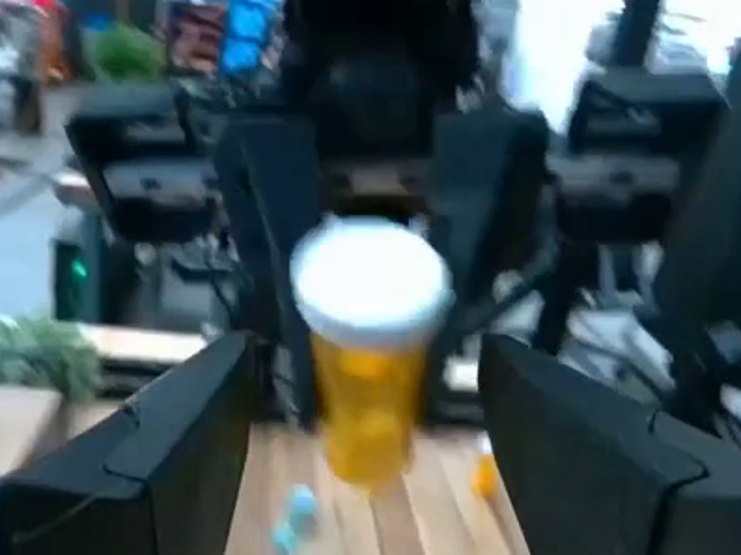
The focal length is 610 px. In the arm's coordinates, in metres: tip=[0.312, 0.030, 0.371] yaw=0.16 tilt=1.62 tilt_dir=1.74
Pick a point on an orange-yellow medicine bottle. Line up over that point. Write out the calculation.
Orange-yellow medicine bottle: at (370, 281)
Where the gripper would land: (378, 362)
Gap right in the picture ≈ -0.003 m
Gap up in the picture ≈ 0.005 m
Picture right, in the arm's axes = (cos(yaw), sin(yaw)) = (cos(0.16), sin(0.16)) = (0.987, 0.159)
Picture up, in the arm's axes = (-sin(yaw), cos(yaw)) = (-0.159, 0.987)
Move = gap right · picture right + gap up · picture up = -0.003 · (0.987, 0.159) + 0.005 · (-0.159, 0.987) = (-0.004, 0.004) m
New position = tip + move = (0.312, 0.030) + (-0.004, 0.004) = (0.308, 0.034) m
Length of the move = √((-0.004)² + 0.004²) = 0.006 m
Lined up to begin with (within 0.02 m)? 0.006 < 0.02, so yes
